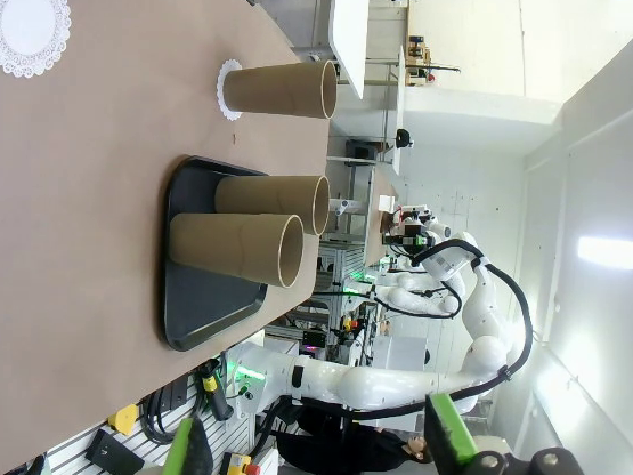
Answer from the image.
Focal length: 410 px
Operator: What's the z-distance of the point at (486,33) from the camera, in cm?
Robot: Somewhere near 382 cm.
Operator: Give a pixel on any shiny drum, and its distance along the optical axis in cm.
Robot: I can't see the shiny drum here.
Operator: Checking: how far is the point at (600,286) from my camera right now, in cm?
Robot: Its depth is about 259 cm.
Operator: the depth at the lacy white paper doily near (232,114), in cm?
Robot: Its depth is about 66 cm.
